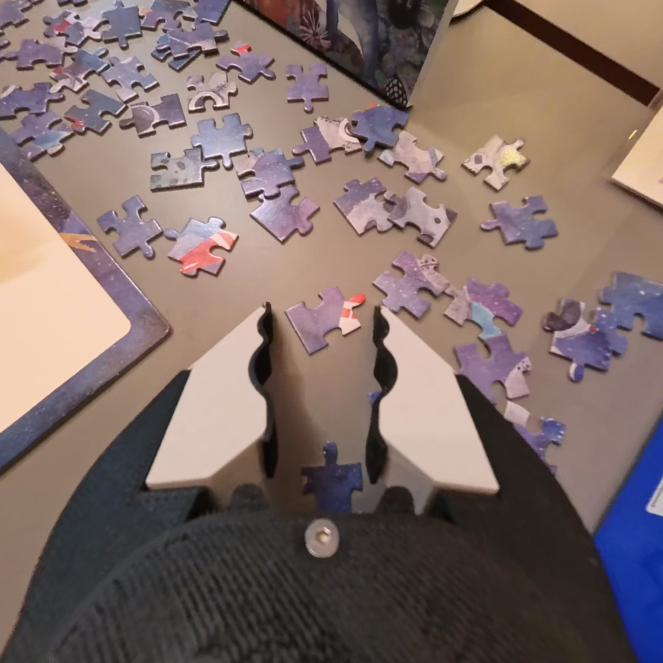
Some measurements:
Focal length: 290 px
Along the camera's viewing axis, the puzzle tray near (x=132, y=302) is 15.5 cm out.
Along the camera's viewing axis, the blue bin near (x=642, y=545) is 11.0 cm out.
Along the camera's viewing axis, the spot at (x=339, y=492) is 13.2 cm out.
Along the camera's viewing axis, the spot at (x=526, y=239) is 16.7 cm out.
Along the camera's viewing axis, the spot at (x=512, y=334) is 15.5 cm out.
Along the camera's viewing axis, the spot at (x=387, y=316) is 12.2 cm out.
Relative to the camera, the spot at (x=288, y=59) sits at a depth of 20.6 cm.
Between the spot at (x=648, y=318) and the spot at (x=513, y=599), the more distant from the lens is the spot at (x=648, y=318).
